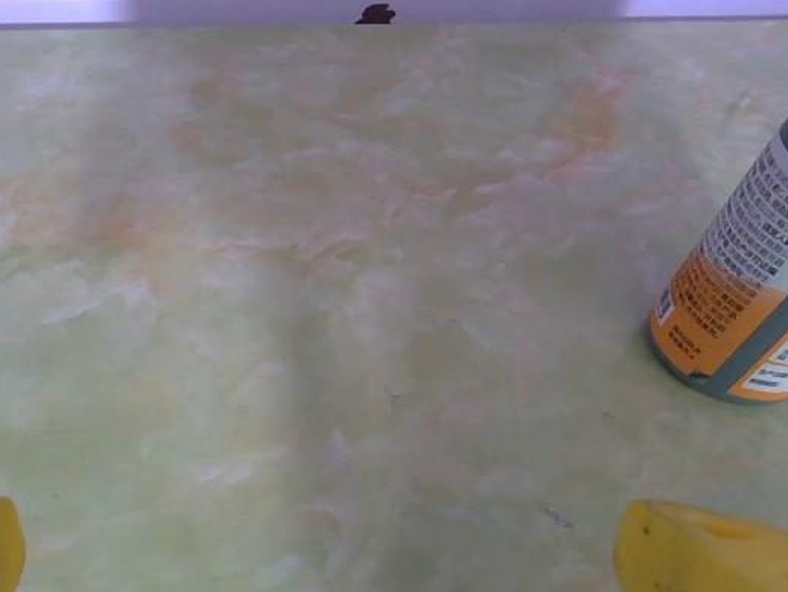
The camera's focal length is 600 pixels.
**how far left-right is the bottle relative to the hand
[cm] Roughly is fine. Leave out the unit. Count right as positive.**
+13

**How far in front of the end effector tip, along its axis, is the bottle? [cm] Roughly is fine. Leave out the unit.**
10

